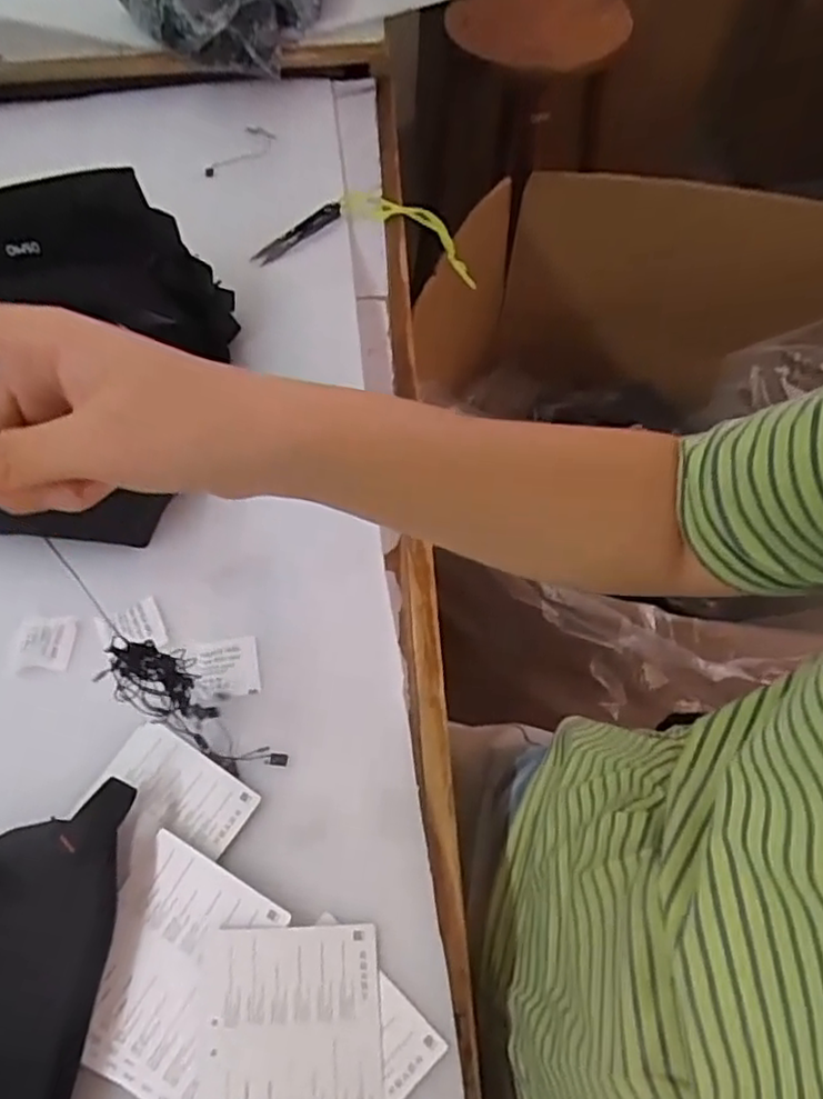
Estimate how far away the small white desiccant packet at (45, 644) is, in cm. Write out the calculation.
Opposite edges: (14, 644), (75, 644)
Real span ≈ 4.1 cm
Span in the image = 75 - 14 = 61 px
Focal length ≈ 740 px
Depth = focal length × real span / span in the image = 740 × 4.1 / 61 = 49.7 cm
